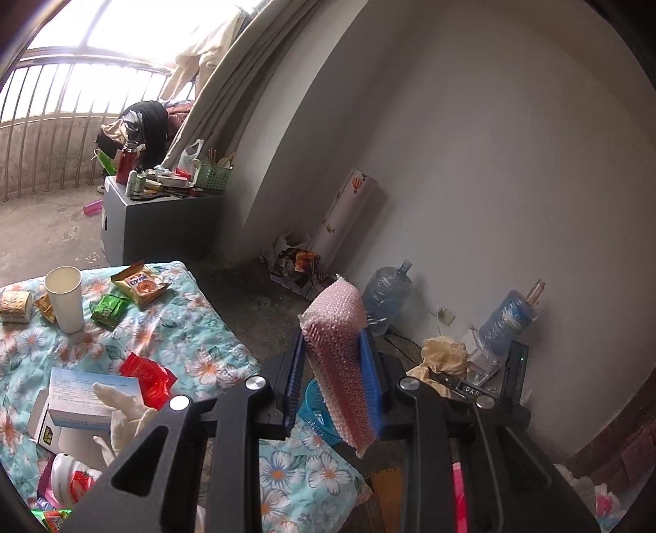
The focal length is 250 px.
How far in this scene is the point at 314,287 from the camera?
1500mm

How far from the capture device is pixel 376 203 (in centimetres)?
159.2

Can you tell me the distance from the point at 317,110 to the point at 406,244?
39.01 inches

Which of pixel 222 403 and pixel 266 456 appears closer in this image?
pixel 222 403

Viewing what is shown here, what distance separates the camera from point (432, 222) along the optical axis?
4.843 feet

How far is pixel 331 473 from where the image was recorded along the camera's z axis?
0.953ft

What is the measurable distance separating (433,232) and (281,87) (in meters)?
1.242

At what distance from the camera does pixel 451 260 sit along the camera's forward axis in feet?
4.859

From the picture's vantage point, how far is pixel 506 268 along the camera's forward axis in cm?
132.9

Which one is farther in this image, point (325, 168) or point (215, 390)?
point (325, 168)

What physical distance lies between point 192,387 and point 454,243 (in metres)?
1.563

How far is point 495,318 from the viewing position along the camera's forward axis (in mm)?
1283

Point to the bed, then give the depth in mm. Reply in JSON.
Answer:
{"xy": [197, 328], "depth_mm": 391}

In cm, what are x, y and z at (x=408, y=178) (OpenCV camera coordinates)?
(51.3, -61.8, 146.6)

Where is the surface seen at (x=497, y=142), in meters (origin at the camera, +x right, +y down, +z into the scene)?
(1.064, -0.840, 1.160)

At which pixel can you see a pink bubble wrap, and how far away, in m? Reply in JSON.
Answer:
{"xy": [338, 349], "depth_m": 0.110}

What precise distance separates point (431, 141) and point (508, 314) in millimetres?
1163

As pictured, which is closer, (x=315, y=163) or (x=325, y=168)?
(x=315, y=163)

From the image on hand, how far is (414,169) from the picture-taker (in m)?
1.434
